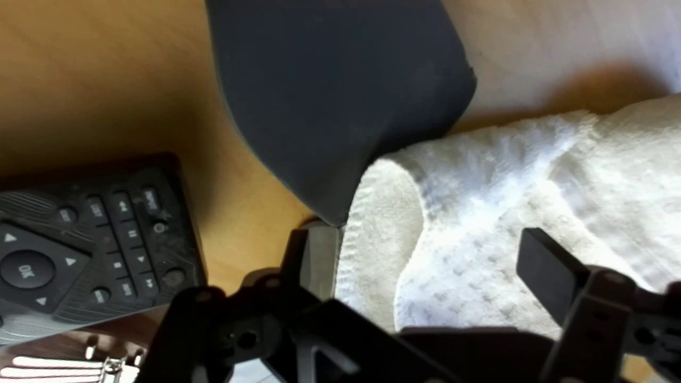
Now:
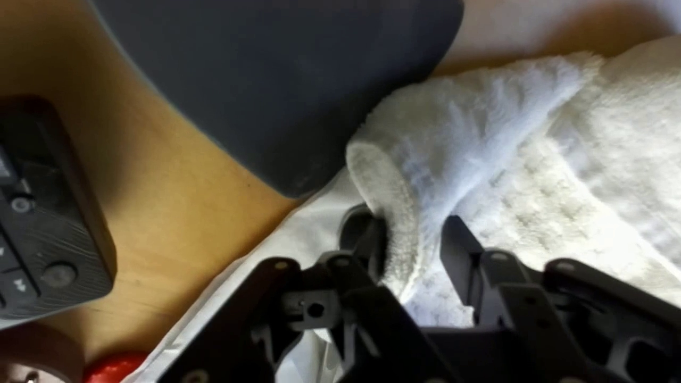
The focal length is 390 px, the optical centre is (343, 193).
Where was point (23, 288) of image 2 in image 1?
[151, 285]
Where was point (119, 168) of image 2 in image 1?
[211, 200]
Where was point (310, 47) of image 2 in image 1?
[358, 117]
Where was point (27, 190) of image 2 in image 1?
[165, 218]
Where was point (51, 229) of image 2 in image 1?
[174, 245]
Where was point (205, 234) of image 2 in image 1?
[267, 251]
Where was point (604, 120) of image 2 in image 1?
[597, 168]
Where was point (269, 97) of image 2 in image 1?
[326, 152]
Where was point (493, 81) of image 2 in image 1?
[501, 138]
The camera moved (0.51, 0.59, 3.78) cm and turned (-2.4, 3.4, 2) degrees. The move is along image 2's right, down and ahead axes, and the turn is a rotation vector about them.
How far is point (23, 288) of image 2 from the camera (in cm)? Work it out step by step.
Match in image 1: (151, 285)
Lens distortion: small
Without the rotation = (151, 285) rotated by (2.4, -3.4, -2) degrees = (127, 278)
Disparity in x = 127 - 23 = 104 px
Pixels from centre = 127 - 343 = -216 px
Depth = (focal length * move right - pixels from centre * move ahead) / disparity = (390 * 0.51 - (-216) * 3.78) / 104 = (198.9 - (-816.48)) / 104 = 1015.38 / 104 = 9.8 cm
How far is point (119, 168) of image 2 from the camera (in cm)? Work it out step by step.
Match in image 1: (211, 200)
Lens distortion: small
Without the rotation = (211, 200) rotated by (2.4, -3.4, -2) degrees = (185, 189)
Disparity in x = 185 - 119 = 66 px
Pixels from centre = 185 - 343 = -158 px
Depth = (focal length * move right - pixels from centre * move ahead) / disparity = (390 * 0.51 - (-158) * 3.78) / 66 = (198.9 - (-597.24)) / 66 = 796.14 / 66 = 12.1 cm
